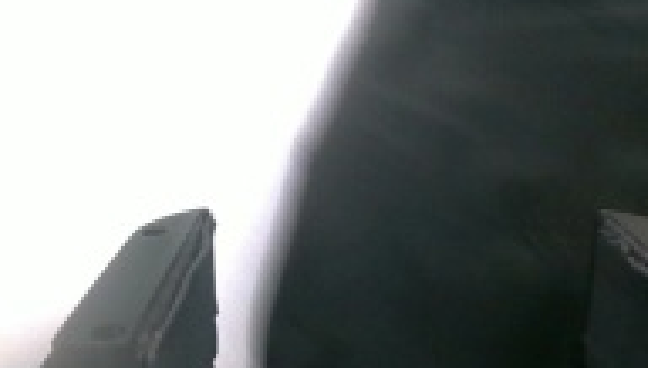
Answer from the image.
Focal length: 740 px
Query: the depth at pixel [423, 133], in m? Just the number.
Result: 0.175
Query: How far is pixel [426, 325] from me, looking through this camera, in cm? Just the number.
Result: 13.8
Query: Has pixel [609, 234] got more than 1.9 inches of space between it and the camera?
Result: yep
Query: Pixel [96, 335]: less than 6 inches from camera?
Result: yep
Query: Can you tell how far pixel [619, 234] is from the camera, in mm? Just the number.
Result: 96
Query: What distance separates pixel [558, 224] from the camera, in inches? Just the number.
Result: 6.4
